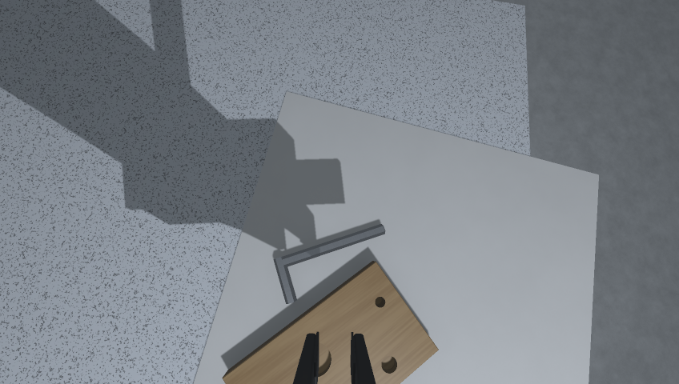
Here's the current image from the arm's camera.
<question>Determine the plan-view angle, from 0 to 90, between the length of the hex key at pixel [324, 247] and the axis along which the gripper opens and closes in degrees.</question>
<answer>19</answer>
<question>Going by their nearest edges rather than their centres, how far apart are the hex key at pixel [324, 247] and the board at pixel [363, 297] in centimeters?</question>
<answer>1.0</answer>
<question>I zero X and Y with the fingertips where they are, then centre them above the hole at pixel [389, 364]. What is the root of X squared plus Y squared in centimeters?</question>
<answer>4.9</answer>
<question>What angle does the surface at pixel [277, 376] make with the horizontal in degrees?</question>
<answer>0</answer>
